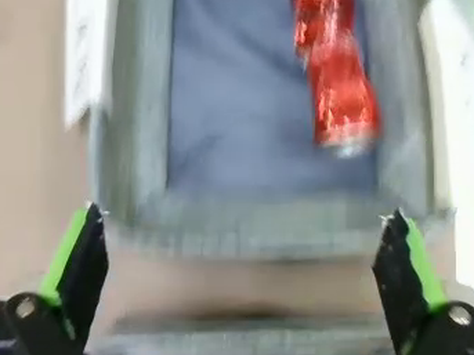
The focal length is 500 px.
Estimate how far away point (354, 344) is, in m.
0.258
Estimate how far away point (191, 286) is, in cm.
36.6
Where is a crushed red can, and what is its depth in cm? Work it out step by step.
Position in the image: (344, 97)
Edge pixels: (307, 72), (361, 60)
Size in pixels = sqrt((361 - 307)**2 + (72 - 60)**2) = 55 px
Real size ~ 4.0 cm
Depth = focal length * real size / size in pixels = 500 * 4.0 / 55 = 36.4 cm
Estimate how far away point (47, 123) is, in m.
0.415
